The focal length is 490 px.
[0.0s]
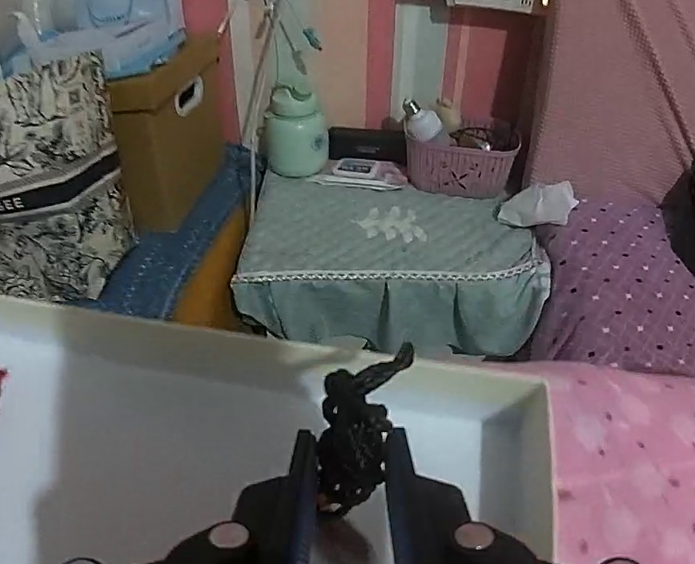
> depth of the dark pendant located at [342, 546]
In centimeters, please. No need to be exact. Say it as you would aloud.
fifteen centimetres
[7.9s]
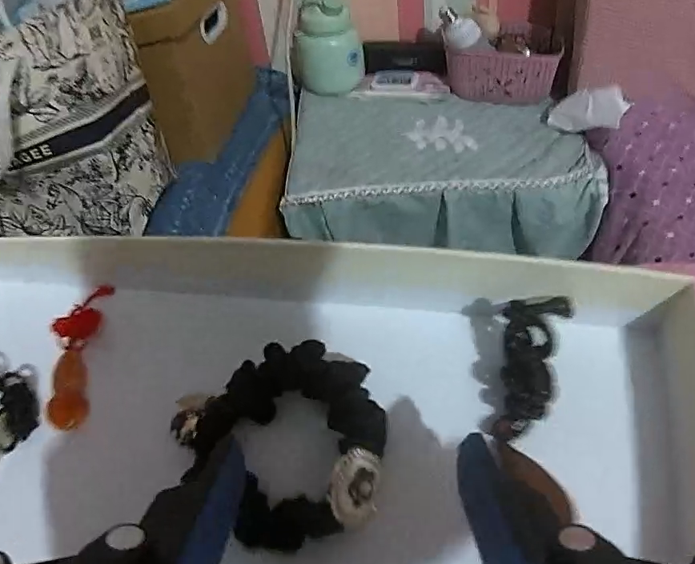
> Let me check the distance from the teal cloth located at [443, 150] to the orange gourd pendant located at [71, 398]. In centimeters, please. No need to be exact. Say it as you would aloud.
sixty-three centimetres
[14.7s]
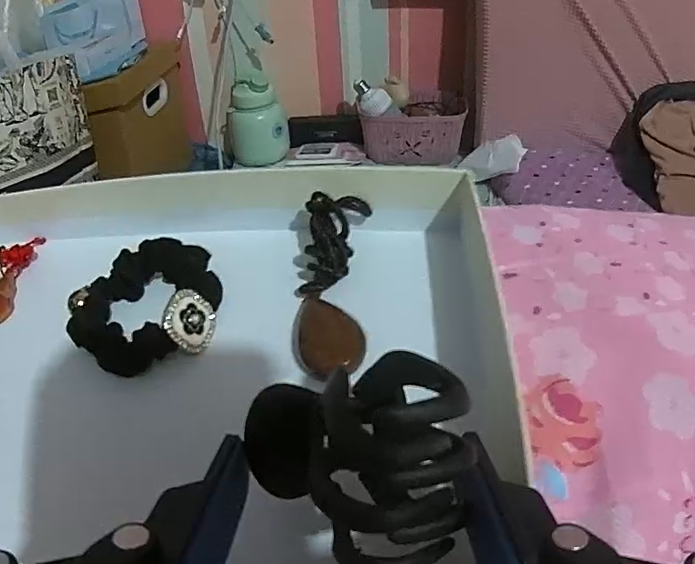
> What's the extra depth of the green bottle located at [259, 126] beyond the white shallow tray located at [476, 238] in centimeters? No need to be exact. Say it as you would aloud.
sixty-eight centimetres
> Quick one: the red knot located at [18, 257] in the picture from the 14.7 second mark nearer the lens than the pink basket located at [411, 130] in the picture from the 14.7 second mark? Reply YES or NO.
YES
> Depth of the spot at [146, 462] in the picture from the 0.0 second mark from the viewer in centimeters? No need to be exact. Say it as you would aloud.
seventeen centimetres
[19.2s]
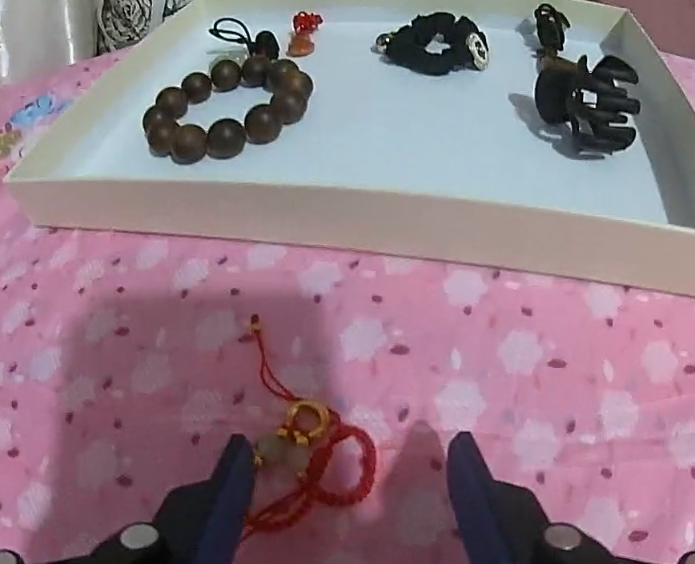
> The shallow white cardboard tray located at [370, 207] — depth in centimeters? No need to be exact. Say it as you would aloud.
seventeen centimetres
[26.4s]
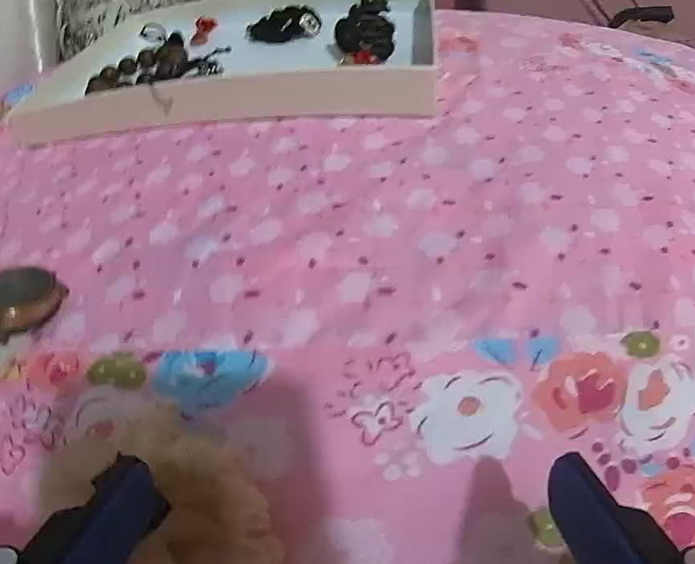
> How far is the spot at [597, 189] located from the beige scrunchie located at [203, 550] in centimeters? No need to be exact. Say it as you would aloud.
twenty-three centimetres
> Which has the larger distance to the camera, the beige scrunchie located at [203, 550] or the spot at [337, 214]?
the spot at [337, 214]
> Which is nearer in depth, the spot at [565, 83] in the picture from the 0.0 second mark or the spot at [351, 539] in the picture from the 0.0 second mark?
the spot at [351, 539] in the picture from the 0.0 second mark
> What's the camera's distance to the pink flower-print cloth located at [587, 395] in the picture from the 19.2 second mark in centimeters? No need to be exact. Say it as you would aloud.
fourteen centimetres
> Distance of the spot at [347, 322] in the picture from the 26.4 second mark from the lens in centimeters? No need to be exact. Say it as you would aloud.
eighteen centimetres
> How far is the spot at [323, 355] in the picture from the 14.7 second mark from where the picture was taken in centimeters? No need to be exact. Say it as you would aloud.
seventeen centimetres
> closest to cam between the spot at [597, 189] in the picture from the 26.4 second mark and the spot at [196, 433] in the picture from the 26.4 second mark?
the spot at [196, 433] in the picture from the 26.4 second mark
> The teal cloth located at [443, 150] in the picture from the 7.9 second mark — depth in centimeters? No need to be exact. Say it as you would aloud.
sixty-nine centimetres
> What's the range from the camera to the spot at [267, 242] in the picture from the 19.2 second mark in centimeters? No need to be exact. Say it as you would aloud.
nineteen centimetres
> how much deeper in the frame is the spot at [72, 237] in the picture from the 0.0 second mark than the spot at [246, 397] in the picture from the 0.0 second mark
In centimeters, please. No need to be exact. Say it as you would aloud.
thirty-five centimetres
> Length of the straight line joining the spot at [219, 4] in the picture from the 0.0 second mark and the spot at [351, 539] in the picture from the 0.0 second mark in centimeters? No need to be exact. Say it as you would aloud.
eighty-six centimetres
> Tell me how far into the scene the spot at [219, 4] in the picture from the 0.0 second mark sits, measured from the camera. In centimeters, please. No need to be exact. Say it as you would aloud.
seventy-five centimetres
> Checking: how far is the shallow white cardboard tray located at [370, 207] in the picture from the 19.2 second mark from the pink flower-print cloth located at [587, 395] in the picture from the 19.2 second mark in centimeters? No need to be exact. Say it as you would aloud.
nine centimetres
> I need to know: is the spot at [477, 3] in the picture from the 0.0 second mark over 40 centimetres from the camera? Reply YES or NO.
YES
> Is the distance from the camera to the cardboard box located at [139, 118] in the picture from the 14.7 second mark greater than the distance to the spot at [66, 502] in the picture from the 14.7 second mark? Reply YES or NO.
YES
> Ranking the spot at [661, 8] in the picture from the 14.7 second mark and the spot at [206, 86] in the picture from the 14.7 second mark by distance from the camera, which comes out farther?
the spot at [206, 86] in the picture from the 14.7 second mark
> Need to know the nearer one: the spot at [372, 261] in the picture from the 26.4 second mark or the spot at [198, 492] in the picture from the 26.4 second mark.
the spot at [198, 492] in the picture from the 26.4 second mark
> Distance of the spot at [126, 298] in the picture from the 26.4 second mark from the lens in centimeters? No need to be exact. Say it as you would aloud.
twenty centimetres
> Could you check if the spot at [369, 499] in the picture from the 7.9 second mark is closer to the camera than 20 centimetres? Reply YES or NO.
YES
